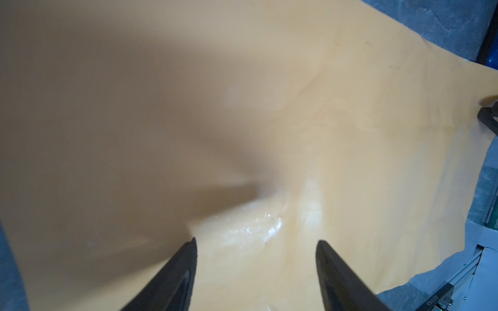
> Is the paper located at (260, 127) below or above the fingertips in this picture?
above
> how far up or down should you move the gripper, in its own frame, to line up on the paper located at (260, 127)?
5.3 centimeters up
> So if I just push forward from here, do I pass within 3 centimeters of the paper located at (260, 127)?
no
